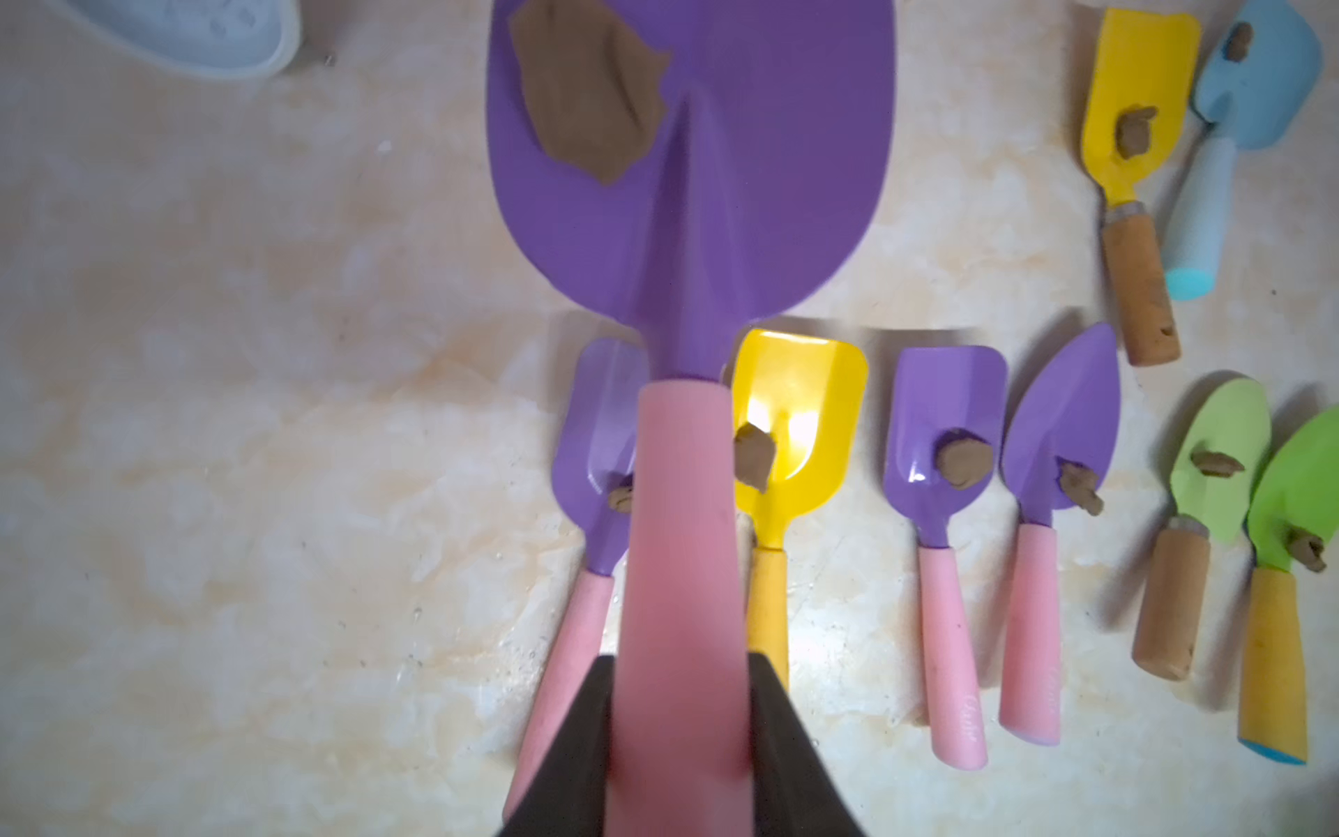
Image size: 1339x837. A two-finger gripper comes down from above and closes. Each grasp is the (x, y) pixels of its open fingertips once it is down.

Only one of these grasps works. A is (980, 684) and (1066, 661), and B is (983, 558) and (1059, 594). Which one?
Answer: B

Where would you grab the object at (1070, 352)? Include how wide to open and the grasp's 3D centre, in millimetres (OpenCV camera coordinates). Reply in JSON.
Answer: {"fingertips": [[976, 573], [1063, 567]], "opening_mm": 58, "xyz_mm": [196, 84, 268]}

